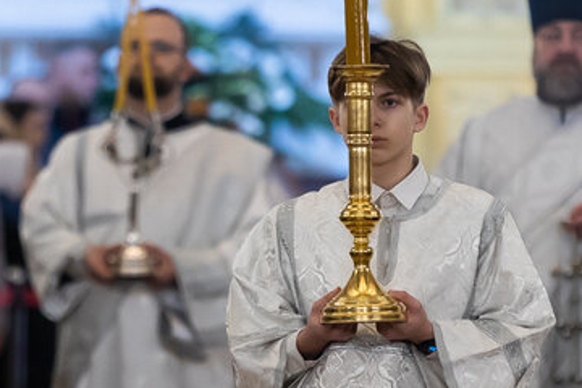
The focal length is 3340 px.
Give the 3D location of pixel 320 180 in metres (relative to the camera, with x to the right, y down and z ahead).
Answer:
(0.17, -0.08, 18.78)

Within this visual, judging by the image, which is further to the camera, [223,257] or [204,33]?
[204,33]

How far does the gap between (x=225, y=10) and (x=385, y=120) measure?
14.4 m

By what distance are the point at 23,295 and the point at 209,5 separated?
713cm

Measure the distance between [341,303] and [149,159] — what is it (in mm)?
4530

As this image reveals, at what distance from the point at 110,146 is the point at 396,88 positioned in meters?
3.80

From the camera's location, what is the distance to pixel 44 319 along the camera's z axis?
14.5 m

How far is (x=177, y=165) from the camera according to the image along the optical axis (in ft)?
34.1

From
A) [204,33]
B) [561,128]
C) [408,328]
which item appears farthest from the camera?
[204,33]

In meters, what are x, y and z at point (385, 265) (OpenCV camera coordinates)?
(0.18, 0.14, 6.47)

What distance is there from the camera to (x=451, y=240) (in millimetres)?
6460

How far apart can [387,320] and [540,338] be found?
2.49 ft

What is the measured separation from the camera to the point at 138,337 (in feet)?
33.2

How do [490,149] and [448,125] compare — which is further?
[448,125]

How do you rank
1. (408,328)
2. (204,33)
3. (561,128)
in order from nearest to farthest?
(408,328), (561,128), (204,33)

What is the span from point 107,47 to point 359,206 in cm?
1431

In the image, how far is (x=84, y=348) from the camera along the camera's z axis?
10.2 m

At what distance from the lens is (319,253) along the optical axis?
642 cm

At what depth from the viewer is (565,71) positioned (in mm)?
9795

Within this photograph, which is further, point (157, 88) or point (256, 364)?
point (157, 88)

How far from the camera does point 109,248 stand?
9794 mm

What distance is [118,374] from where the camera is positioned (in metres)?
10.1

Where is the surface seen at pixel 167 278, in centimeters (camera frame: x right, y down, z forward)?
(-37, 25, 991)
